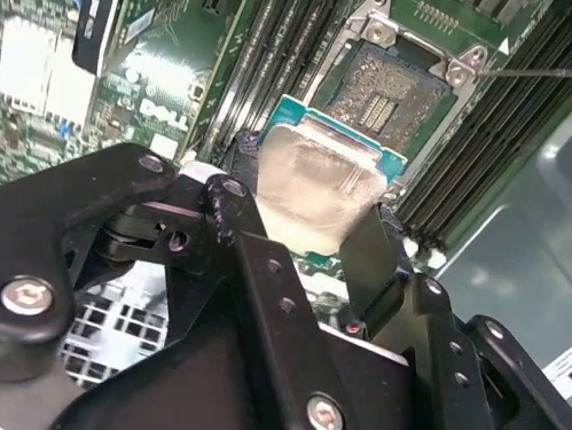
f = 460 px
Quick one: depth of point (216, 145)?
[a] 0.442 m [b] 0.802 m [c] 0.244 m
[c]
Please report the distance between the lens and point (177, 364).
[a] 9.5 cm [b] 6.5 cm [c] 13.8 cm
[b]
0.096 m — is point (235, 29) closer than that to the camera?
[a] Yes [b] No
[b]
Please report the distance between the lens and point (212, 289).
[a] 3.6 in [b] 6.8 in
[a]
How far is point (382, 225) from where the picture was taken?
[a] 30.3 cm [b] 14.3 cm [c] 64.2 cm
[b]
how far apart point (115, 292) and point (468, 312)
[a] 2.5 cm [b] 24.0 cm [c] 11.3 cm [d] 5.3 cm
[b]
